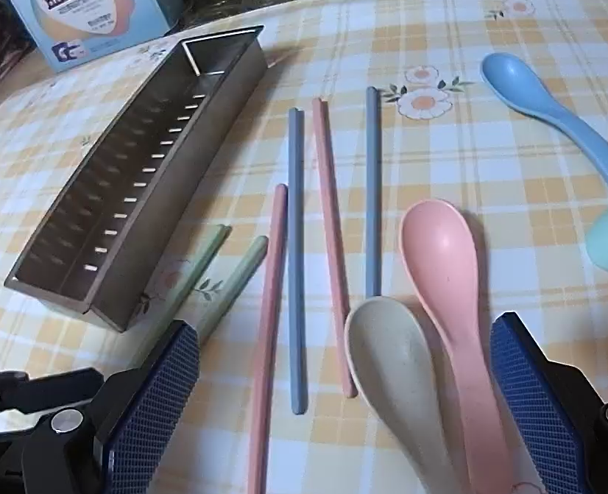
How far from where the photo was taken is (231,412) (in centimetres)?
21.2

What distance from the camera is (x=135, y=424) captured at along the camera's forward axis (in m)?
0.080

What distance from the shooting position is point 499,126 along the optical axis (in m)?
0.271

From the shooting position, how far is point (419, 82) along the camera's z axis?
0.322 metres

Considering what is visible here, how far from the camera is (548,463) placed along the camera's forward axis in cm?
6.9

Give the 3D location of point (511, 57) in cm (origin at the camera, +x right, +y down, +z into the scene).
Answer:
(14.5, -13.3, 27.8)

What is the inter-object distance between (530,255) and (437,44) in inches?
8.84

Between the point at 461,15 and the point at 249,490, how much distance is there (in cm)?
40.8

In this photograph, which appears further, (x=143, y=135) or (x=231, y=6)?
(x=231, y=6)

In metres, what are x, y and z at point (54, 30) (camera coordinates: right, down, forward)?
(-0.427, -0.348, 0.615)

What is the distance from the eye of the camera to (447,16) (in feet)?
1.213

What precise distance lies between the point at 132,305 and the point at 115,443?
0.207 m

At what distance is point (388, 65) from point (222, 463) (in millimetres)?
310

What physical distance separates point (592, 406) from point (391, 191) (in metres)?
0.207

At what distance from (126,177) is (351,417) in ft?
0.878

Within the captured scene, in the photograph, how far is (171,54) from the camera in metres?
0.390

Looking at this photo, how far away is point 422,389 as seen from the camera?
18.6 centimetres

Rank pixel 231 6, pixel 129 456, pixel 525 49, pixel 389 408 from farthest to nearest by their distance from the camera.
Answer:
pixel 231 6 → pixel 525 49 → pixel 389 408 → pixel 129 456

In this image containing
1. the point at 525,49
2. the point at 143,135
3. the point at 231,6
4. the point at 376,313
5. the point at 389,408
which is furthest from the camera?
the point at 231,6

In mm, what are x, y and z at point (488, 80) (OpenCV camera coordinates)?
(126, -114, 280)

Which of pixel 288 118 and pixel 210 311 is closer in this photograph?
pixel 210 311

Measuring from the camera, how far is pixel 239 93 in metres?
0.356

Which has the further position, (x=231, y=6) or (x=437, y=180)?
(x=231, y=6)
